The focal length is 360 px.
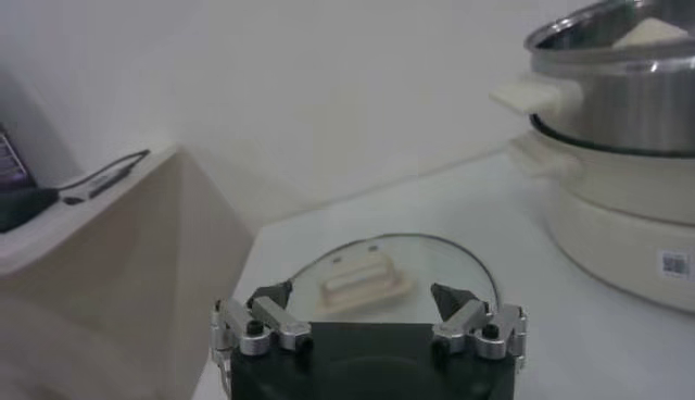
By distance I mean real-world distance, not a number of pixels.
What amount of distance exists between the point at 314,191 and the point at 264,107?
17.7 cm

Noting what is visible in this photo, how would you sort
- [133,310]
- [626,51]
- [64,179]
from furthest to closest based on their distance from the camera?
[133,310] → [64,179] → [626,51]

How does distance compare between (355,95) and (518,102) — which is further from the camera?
(355,95)

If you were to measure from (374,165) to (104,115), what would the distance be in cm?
48.3

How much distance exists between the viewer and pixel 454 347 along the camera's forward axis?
0.477 feet

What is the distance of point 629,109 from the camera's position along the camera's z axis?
0.784 feet

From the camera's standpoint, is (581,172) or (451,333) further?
(581,172)

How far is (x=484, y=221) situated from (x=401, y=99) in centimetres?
24.9

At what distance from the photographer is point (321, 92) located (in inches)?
23.51

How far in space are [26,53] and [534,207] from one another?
32.21 inches

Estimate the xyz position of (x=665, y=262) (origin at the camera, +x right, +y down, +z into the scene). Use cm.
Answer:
(24.4, 4.7, 27.3)

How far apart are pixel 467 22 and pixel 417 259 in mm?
371

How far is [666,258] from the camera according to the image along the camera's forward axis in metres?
0.271

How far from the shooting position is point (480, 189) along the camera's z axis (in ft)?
1.809

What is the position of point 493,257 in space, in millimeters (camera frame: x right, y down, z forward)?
(169, 65, 418)

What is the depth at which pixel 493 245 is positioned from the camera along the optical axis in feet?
1.431

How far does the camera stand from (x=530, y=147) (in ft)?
1.105

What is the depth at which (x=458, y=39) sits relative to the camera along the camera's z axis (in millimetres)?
556

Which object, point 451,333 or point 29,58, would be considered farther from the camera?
point 29,58

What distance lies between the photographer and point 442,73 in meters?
0.579

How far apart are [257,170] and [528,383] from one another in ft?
1.737

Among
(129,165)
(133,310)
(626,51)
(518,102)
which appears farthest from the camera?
(133,310)

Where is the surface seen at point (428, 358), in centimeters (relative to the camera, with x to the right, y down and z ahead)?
(3.2, 6.2, 14.2)
